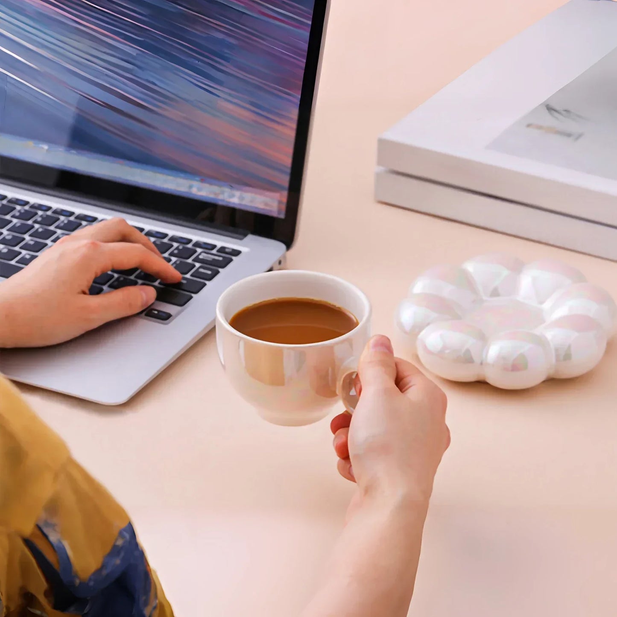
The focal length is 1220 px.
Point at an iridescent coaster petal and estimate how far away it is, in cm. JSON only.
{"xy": [448, 285], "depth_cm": 78.1}
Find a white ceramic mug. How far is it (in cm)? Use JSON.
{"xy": [293, 365], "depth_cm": 65.0}
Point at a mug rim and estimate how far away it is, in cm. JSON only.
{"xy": [288, 273], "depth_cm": 70.9}
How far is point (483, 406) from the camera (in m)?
0.743
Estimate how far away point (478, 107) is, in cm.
100.9
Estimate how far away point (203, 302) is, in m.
0.813
